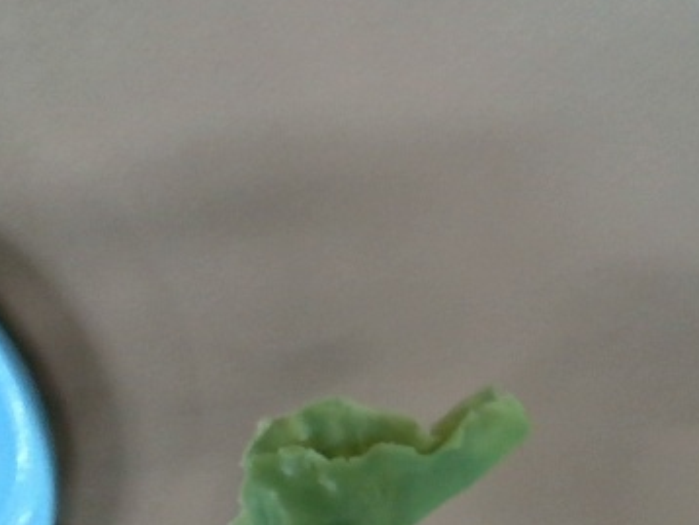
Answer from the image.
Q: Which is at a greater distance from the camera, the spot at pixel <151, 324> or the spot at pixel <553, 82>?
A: It's the spot at pixel <151, 324>.
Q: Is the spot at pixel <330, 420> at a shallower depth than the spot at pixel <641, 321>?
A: yep
